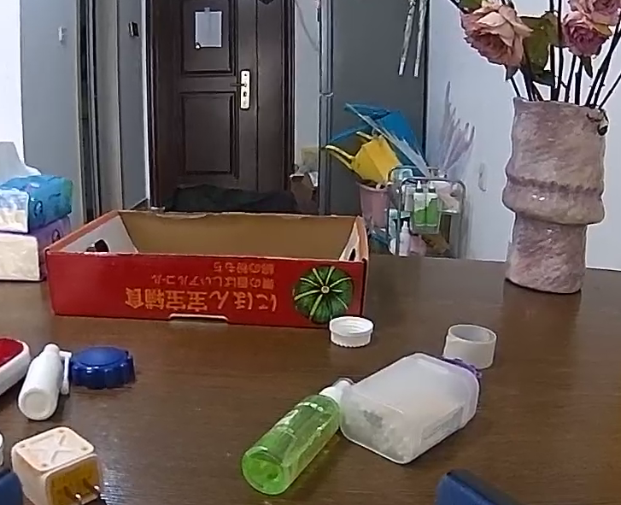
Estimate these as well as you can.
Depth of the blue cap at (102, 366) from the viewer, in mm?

Roughly 484 mm.

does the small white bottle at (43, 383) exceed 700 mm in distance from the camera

No.

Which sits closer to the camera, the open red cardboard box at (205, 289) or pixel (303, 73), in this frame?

It's the open red cardboard box at (205, 289).

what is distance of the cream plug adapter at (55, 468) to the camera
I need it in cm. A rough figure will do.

It's 32 cm away.

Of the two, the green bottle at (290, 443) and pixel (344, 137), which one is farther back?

That would be pixel (344, 137).

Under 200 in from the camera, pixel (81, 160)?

Yes.

